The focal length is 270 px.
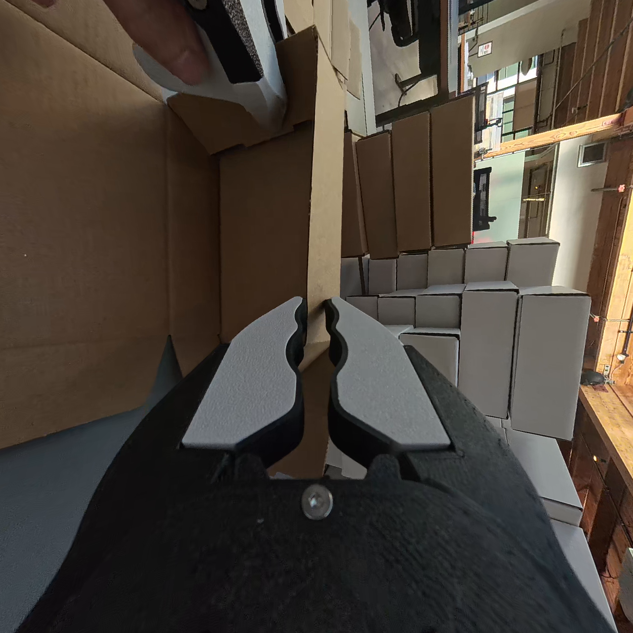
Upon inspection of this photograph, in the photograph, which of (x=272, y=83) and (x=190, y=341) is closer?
(x=272, y=83)

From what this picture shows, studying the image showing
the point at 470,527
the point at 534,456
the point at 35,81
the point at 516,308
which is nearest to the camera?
the point at 470,527

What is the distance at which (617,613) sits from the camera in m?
4.159

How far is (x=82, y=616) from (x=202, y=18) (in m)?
0.144

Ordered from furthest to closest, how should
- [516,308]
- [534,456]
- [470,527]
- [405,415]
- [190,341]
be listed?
1. [534,456]
2. [516,308]
3. [190,341]
4. [405,415]
5. [470,527]

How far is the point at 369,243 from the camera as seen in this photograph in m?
0.376

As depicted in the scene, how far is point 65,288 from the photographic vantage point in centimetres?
12.7

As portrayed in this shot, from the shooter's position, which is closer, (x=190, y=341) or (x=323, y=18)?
(x=190, y=341)

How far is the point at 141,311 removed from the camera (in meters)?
0.157

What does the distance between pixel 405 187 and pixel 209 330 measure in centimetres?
28.2

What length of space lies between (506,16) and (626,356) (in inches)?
260.42

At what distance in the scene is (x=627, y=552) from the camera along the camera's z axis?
311.6cm

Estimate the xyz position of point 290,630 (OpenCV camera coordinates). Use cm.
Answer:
(-0.4, 4.3, 3.7)

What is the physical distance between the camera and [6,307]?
0.363ft

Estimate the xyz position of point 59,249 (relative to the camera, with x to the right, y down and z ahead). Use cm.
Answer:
(-12.1, -3.2, 12.5)

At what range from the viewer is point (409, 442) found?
0.210ft

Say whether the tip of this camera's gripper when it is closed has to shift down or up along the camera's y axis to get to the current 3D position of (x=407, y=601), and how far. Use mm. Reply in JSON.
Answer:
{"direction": "down", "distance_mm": 49}

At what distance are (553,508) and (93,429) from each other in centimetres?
40.6

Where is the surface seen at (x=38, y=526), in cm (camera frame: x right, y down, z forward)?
(-12.7, 9.6, 12.1)

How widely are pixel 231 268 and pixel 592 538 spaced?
7.909 m

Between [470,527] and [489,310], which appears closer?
[470,527]

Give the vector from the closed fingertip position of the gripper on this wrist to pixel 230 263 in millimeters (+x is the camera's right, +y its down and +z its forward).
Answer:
(-63, -31, 49)

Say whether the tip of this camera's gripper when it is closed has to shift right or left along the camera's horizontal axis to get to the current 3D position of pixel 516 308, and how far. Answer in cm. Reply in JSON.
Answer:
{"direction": "right", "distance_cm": 21.6}

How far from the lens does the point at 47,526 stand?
0.124 m

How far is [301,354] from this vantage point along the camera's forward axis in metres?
0.108

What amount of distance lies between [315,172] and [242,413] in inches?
4.59

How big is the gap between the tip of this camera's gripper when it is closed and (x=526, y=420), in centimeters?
30.3
